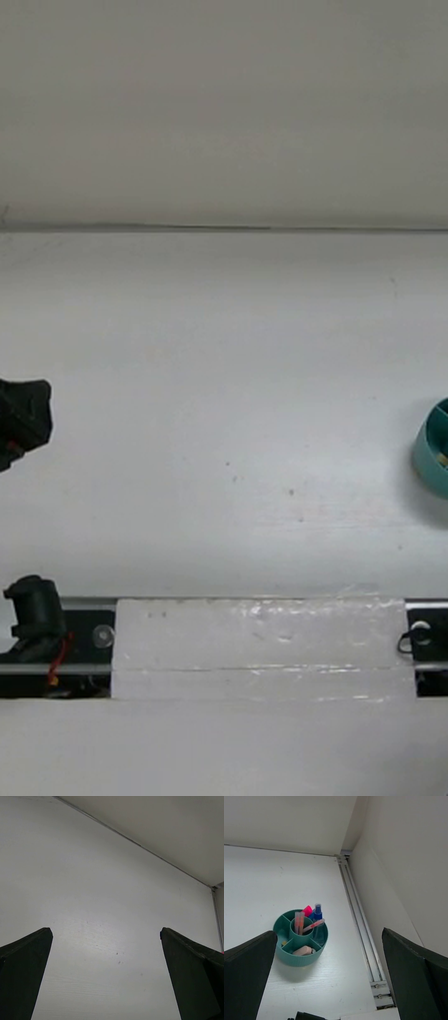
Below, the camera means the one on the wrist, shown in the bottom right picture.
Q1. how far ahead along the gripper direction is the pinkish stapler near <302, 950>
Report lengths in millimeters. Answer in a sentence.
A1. For the fingertips to be even with the pinkish stapler near <302, 950>, the arm must advance 140 mm.

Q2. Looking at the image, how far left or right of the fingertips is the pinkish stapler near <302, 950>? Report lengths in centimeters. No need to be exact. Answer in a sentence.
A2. The lateral shift required before the jaws line up with the pinkish stapler near <302, 950> is 8 cm to the left.

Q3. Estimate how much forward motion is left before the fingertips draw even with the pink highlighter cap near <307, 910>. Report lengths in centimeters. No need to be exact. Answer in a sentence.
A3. For the fingertips to be even with the pink highlighter cap near <307, 910>, the arm must advance 25 cm.

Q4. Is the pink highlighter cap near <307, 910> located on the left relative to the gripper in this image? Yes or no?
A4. yes

